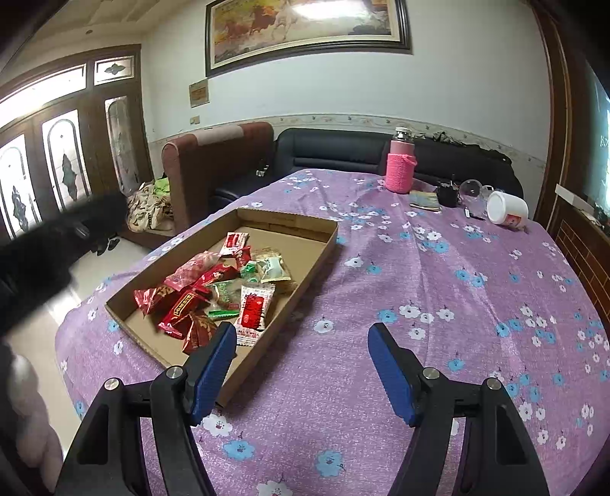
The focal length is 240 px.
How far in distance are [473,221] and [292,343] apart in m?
0.53

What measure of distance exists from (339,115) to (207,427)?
1.91 m

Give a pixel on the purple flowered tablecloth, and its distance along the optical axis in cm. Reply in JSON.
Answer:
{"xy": [439, 305], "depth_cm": 26.0}

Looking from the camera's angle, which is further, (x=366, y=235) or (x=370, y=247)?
(x=366, y=235)

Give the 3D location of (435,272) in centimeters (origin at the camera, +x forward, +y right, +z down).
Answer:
(31.2, 20.3, 1.4)

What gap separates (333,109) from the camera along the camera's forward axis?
1519 mm

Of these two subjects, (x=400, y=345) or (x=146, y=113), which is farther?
(x=146, y=113)

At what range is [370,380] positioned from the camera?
19.0 cm

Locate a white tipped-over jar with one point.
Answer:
(507,210)

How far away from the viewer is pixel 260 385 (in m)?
0.19

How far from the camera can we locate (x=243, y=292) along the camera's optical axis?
258 millimetres

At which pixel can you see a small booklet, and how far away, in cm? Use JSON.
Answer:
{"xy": [424, 200], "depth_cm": 53.0}

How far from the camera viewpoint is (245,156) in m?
1.58

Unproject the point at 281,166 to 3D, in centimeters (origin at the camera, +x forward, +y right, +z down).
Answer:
(162.4, -14.9, -71.5)

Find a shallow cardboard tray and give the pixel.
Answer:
(305, 263)

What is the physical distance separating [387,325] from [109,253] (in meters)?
2.75

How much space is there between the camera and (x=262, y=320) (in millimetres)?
234

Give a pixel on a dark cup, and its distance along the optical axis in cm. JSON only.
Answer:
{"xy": [448, 195], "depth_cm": 51.6}

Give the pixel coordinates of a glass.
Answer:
(471, 189)

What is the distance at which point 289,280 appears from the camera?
11.60 inches

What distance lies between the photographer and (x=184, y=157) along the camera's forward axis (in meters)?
1.13

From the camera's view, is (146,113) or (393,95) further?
(146,113)

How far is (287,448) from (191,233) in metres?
0.40
